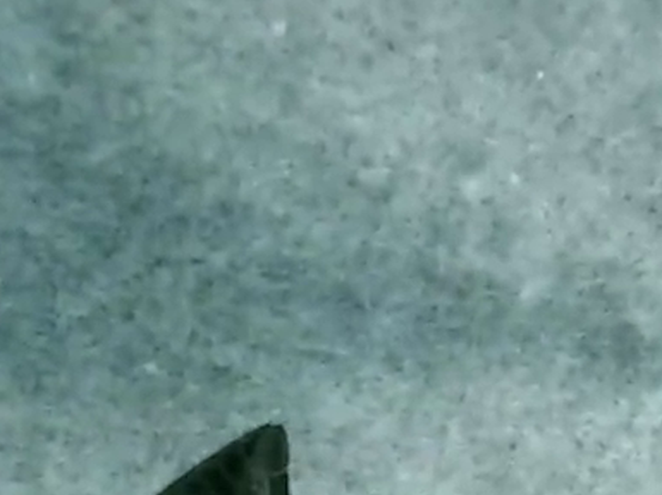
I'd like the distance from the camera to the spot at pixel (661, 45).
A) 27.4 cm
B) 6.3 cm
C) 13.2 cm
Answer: C
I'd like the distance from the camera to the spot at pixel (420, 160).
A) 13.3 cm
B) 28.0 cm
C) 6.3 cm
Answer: A
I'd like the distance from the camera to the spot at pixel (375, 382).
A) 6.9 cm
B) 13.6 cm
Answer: B
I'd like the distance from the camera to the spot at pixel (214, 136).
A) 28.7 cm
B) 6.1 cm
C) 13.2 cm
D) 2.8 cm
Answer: C
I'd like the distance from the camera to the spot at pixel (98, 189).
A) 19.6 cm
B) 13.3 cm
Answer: B
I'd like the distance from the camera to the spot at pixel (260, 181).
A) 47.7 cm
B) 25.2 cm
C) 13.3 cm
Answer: C
